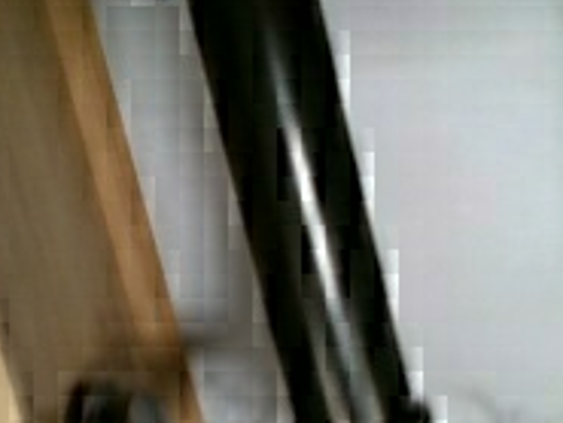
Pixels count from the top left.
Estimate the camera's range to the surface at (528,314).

25cm

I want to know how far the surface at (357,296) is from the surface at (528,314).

10cm

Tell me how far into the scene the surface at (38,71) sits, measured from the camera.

19cm

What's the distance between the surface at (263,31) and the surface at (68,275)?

6cm

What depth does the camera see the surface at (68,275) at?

18cm

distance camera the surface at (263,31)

15cm

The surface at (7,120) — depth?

16cm

